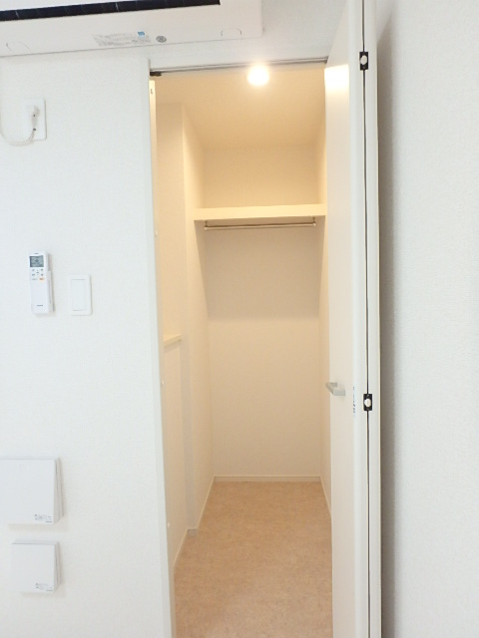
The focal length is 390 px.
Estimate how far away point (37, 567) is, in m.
1.17
